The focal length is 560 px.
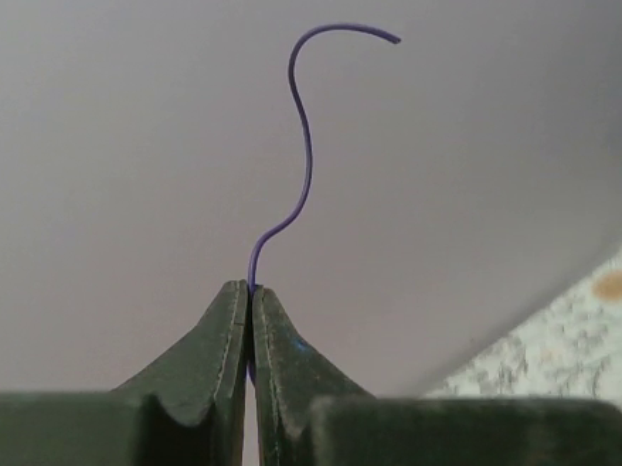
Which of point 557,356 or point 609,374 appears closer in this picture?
point 609,374

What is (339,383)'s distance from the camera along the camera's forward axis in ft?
0.28

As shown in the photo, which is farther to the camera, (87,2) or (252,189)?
(252,189)

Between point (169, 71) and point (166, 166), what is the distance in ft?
0.23

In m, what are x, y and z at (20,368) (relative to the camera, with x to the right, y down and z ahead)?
(-0.239, 0.112, 0.436)

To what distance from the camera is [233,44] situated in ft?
1.34

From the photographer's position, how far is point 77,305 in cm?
43.4

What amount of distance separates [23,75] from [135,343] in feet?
0.75

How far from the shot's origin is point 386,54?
448 mm

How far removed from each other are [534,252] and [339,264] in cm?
20.0

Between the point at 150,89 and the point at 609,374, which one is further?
the point at 609,374

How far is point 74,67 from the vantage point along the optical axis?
38.0 centimetres

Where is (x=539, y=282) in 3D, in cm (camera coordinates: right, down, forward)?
(22.3, 4.9, 56.9)

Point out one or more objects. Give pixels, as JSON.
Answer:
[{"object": "single purple wire", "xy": [308, 152]}]

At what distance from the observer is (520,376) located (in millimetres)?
516

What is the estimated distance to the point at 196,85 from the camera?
41.0 cm

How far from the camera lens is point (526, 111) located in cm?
50.3

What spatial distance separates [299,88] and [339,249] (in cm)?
14.3
